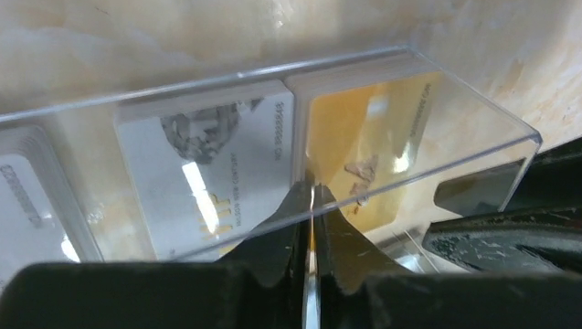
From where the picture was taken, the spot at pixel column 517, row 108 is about 21.8 centimetres away.
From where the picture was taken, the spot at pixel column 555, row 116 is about 24.4 centimetres away.
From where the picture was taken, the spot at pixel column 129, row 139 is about 11.7 centimetres away.
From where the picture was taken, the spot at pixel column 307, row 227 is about 10.5 centimetres away.
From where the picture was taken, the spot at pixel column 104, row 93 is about 11.7 centimetres away.
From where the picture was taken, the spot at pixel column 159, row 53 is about 11.5 centimetres away.
